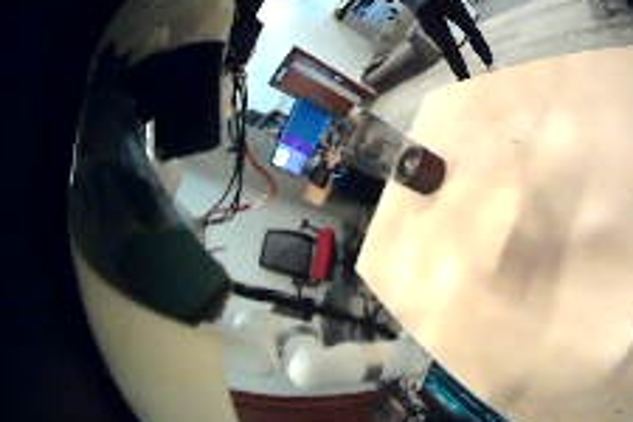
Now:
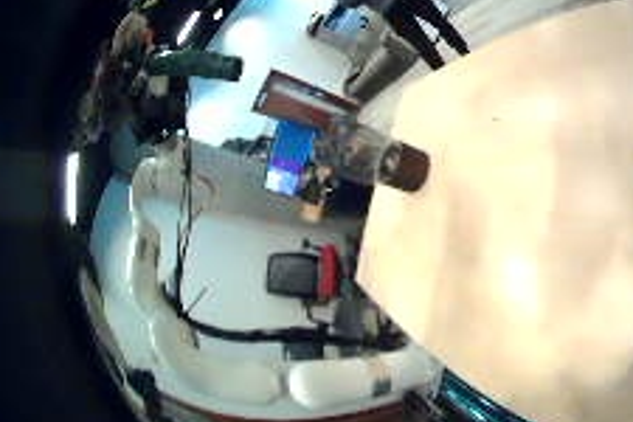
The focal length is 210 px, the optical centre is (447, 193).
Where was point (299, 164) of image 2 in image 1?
[310, 146]
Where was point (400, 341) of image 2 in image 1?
[389, 332]
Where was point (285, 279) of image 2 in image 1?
[279, 256]
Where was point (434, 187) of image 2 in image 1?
[447, 193]
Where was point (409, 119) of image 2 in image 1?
[430, 124]
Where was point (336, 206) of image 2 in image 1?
[338, 191]
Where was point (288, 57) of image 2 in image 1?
[311, 36]
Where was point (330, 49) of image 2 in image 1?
[354, 35]
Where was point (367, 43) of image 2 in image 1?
[392, 35]
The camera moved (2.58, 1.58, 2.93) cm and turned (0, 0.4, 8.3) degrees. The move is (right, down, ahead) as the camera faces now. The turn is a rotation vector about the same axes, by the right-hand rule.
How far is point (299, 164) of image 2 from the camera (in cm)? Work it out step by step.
Same point in image 1: (310, 146)
Lens distortion: too large to triangulate
Estimated depth ≈ 170.3 cm
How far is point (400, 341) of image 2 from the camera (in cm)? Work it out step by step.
Same point in image 1: (389, 332)
Lens distortion: too large to triangulate
Estimated depth ≈ 144.2 cm
